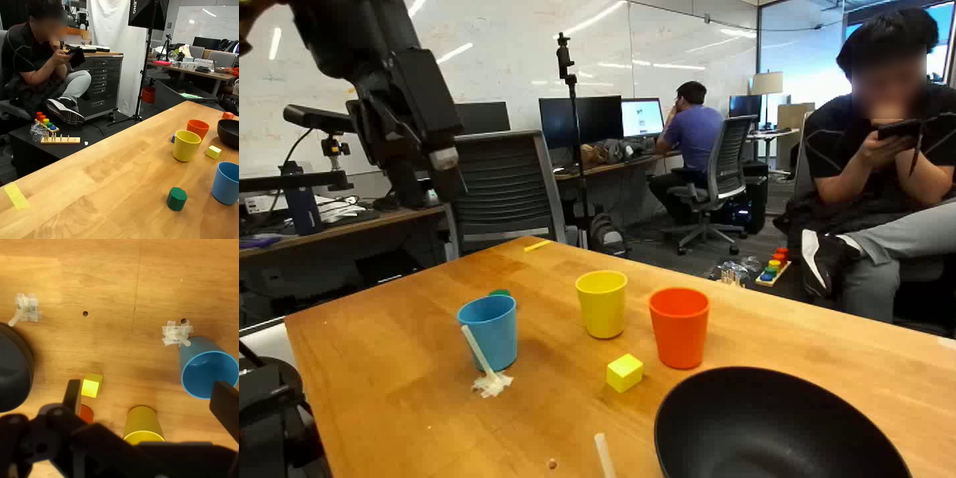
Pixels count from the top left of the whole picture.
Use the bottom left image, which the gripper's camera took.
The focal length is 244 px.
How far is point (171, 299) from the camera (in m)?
0.378
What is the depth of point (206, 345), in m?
0.345
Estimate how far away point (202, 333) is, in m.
0.396
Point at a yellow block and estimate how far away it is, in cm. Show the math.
Position in the image: (92, 384)
Edge pixels: (89, 397), (94, 373)
Apparent span = √((94 − 89)² + (397 − 373)²) = 25 px
Real span ≈ 4.4 cm
Depth = focal length × real span / apparent span = 244 × 4.4 / 25 = 42.9 cm
